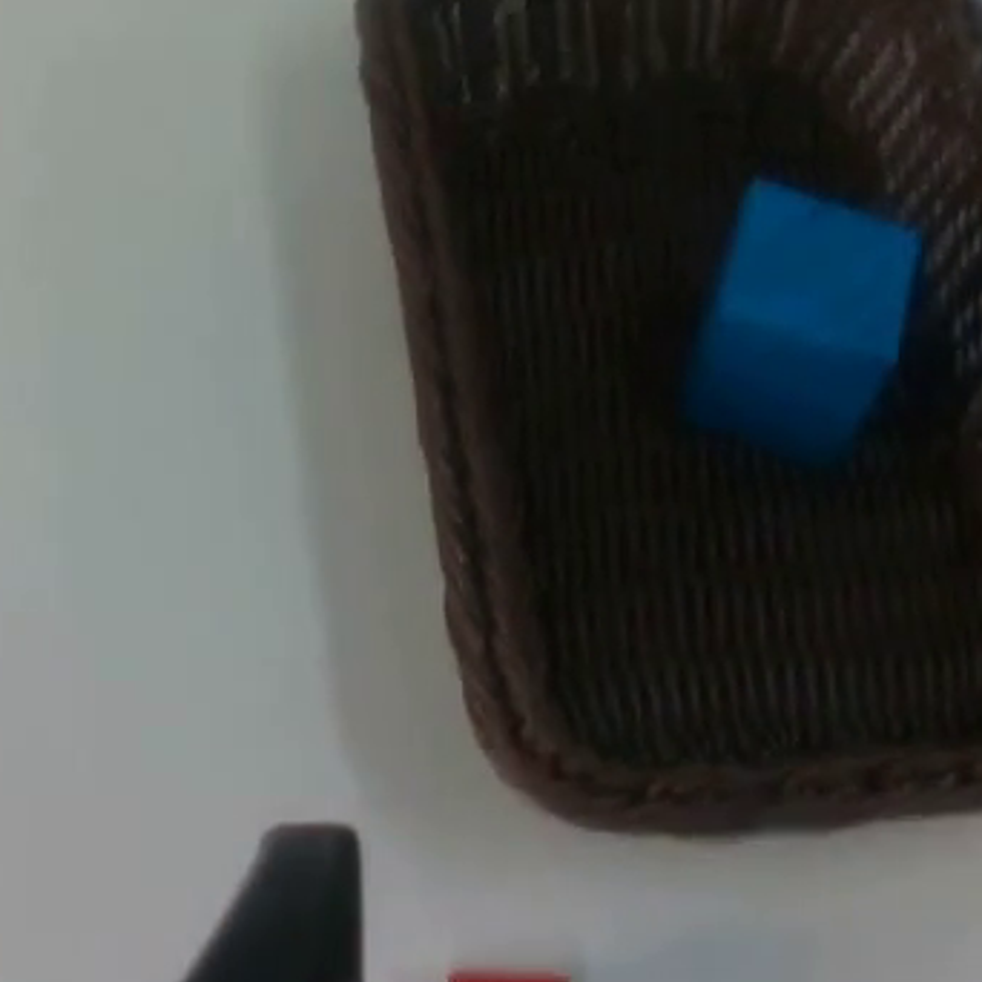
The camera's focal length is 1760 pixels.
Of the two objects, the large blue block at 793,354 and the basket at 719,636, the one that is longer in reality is the basket.
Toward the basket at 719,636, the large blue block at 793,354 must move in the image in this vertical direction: down.
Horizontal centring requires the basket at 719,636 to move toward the left.
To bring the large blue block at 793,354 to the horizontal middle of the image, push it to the left.
